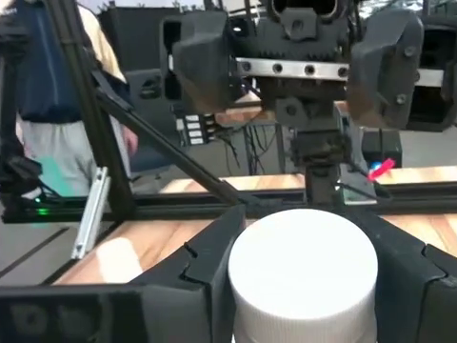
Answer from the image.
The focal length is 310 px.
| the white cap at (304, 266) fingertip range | 3 centimetres |
